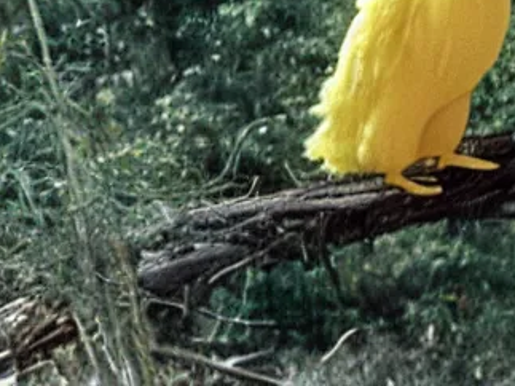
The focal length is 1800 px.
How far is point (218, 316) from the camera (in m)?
2.193
